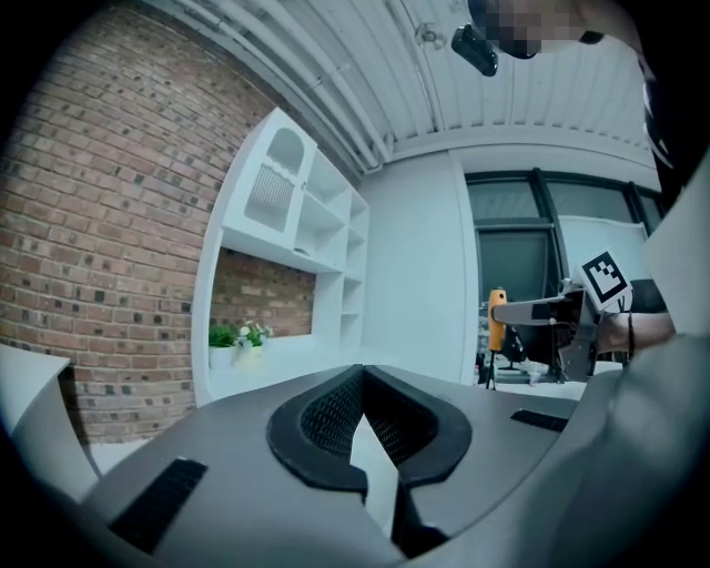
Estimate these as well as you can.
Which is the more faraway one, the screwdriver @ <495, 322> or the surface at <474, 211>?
the surface at <474, 211>
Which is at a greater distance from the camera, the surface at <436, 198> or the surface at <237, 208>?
the surface at <436, 198>
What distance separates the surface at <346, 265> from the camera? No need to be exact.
around 1340 mm
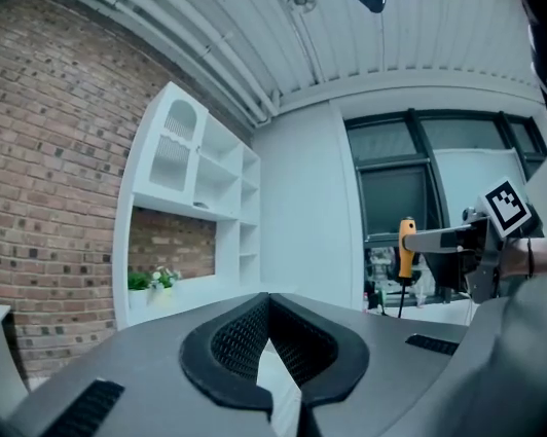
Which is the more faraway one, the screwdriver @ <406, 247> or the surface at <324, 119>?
the surface at <324, 119>
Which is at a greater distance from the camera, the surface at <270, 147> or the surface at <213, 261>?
the surface at <270, 147>
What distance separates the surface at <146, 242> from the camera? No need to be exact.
around 746 mm
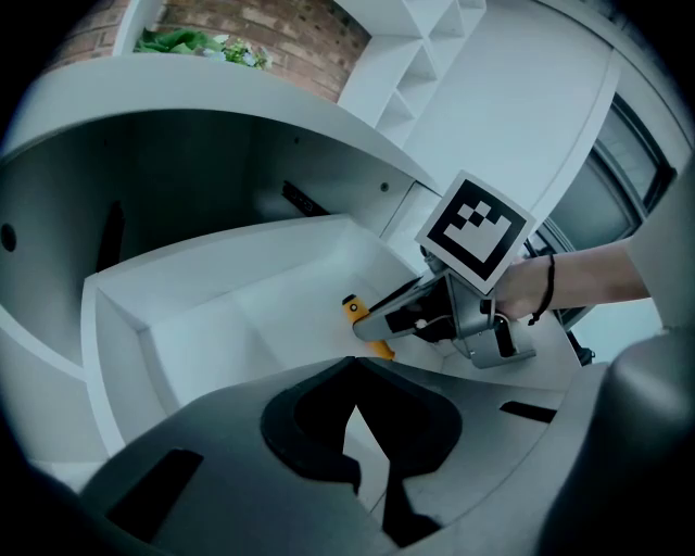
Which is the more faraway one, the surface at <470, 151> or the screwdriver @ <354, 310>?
the surface at <470, 151>
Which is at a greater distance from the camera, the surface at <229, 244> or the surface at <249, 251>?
the surface at <249, 251>
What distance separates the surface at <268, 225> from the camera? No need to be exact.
around 166 mm
